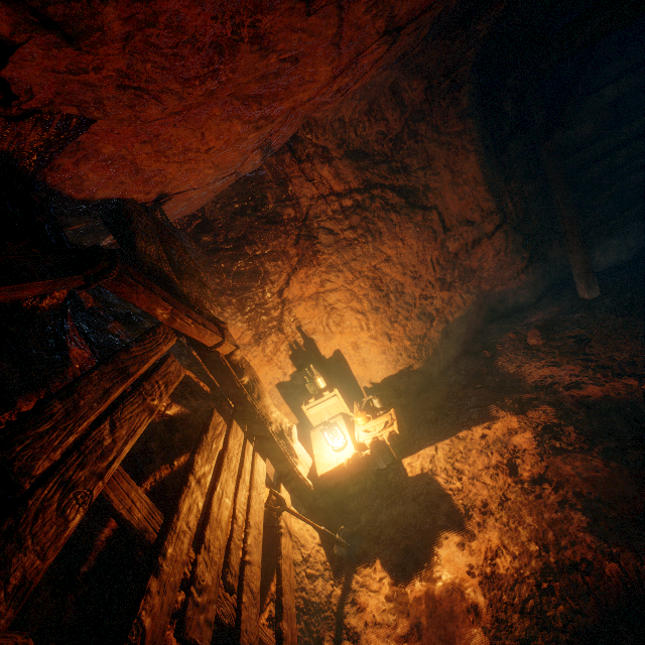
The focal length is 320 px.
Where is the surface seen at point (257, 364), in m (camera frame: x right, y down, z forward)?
(-1.16, 0.75, 5.77)

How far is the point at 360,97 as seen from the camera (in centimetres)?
431

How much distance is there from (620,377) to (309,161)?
16.4 feet

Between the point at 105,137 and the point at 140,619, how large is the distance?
8.87 feet

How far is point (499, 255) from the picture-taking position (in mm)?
6016

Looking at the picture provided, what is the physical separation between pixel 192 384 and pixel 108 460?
6.26 feet

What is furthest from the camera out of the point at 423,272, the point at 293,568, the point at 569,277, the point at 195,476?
the point at 569,277

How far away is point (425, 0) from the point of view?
2.28 metres

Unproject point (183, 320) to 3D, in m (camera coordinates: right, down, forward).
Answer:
(-1.23, -0.01, 2.87)

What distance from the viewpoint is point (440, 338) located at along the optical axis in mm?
6090

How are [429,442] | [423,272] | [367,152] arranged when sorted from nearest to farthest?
[429,442] < [367,152] < [423,272]

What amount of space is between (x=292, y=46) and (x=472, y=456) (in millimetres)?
4462

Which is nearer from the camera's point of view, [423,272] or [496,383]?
[496,383]

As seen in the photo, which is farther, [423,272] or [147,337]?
[423,272]

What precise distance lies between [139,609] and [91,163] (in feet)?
8.96

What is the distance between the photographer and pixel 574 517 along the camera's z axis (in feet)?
9.53

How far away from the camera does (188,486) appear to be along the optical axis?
225cm

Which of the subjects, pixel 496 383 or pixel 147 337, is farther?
pixel 496 383

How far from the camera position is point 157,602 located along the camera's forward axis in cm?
157

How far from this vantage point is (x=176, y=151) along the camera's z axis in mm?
2730

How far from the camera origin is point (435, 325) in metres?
6.06

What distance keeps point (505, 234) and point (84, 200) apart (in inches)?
242

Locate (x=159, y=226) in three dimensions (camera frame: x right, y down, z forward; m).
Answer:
(-1.77, -1.04, 3.50)
